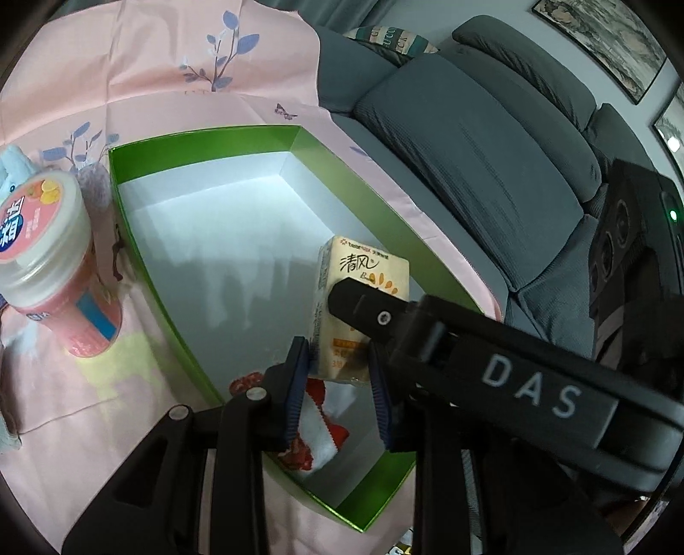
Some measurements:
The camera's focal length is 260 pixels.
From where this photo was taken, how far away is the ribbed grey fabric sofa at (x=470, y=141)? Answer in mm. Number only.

521

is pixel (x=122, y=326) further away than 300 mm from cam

no

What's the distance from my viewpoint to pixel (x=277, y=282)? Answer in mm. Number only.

213

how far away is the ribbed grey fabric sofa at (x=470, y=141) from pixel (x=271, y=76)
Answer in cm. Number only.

48.2

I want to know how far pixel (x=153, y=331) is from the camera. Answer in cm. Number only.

14.0

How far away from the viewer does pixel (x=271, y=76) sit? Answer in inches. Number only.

16.3

